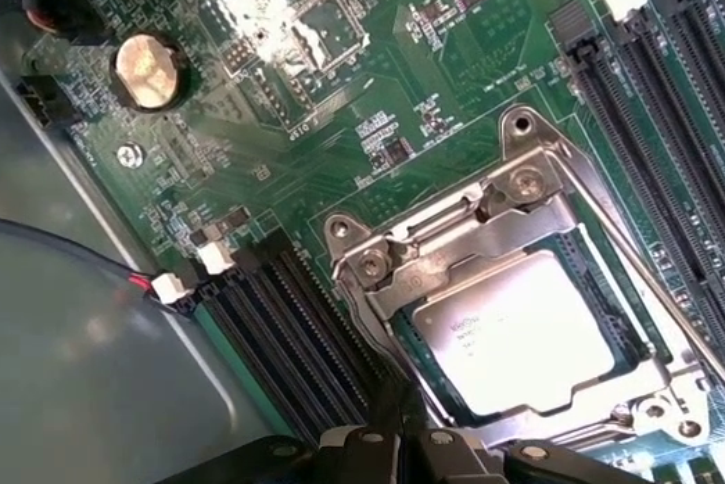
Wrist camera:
Query: What is the 3D position of the cpu relative to the camera, given as x, y, z in cm with axes x right, y forward, z up?
Result: (4.5, 14.4, -2.1)
Query: Suppose the camera sits at the origin with axes x right, y forward, z up. Where, in cm, is the coin battery?
Result: (-5.8, 15.3, 5.2)
